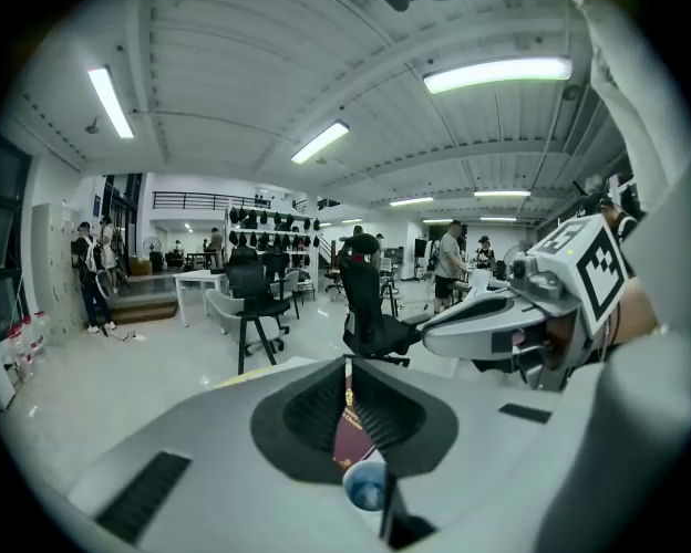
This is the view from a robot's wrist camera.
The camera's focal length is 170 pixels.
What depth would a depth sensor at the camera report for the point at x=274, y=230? About 3.10 meters.
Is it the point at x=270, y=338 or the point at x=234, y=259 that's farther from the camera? The point at x=234, y=259.
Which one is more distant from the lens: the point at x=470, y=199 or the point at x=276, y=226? The point at x=470, y=199.
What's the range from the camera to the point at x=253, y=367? About 1.32 meters.
